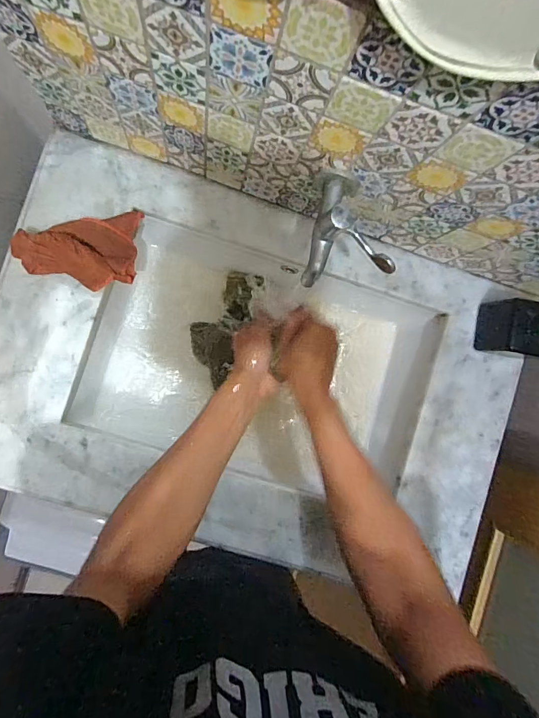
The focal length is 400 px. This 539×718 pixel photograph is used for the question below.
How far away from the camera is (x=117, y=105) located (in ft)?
1.277

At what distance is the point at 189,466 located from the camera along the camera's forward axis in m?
0.412

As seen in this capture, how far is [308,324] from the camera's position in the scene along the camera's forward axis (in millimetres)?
491

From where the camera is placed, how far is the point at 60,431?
48.6 cm

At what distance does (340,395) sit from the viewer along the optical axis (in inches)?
27.24

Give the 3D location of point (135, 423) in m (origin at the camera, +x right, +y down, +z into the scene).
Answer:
(-0.214, 0.100, 0.617)

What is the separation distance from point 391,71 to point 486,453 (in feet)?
1.651

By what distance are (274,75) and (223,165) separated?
0.176 meters

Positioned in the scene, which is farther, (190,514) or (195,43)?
(190,514)

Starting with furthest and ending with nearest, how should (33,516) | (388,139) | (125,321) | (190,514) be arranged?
(33,516)
(125,321)
(190,514)
(388,139)

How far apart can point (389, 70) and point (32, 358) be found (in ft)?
1.552

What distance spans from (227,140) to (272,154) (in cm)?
5.0

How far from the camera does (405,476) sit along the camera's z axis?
56.4 cm

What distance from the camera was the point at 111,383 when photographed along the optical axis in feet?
1.999

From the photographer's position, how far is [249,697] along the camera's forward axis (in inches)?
10.52

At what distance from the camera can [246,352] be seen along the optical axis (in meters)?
0.497

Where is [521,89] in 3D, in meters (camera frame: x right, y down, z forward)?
(0.155, -0.167, 0.249)

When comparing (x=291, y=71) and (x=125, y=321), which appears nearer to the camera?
(x=291, y=71)

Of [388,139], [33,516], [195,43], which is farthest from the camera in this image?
[33,516]

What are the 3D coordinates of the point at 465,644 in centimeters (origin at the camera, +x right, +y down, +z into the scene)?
(16.3, 24.0, 36.4)

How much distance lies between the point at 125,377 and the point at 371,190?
44.3 centimetres

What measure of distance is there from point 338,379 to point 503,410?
23.6 centimetres

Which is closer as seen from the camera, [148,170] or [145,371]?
[148,170]
